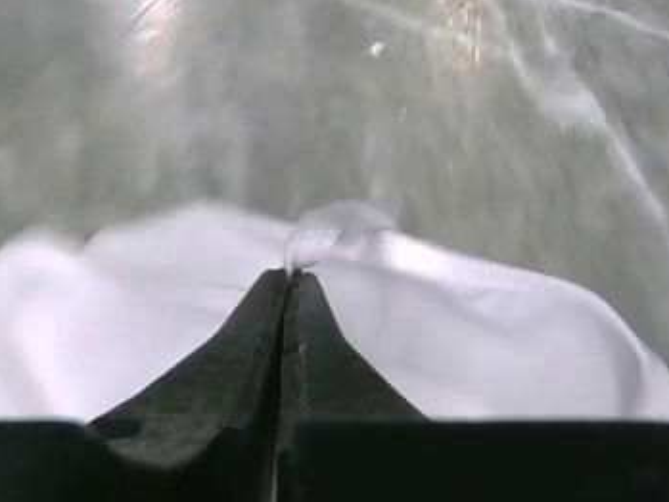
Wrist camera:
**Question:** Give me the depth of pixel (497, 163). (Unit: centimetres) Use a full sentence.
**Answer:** Seen from the camera, pixel (497, 163) lies at a depth of 21.6 centimetres.

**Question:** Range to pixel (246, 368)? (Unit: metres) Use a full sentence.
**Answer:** The z-distance from the camera to pixel (246, 368) is 0.096 metres.

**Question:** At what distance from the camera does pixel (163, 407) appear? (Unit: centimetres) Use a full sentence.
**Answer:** The distance from the camera to pixel (163, 407) is 8.3 centimetres.

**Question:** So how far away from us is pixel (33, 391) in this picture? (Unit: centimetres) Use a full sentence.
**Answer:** Pixel (33, 391) sits 21.6 centimetres from the camera.

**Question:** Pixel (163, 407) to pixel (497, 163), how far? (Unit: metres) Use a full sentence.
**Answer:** A string stretched from pixel (163, 407) to pixel (497, 163) would measure 0.154 metres.

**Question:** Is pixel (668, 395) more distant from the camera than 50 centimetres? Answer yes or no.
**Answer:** No

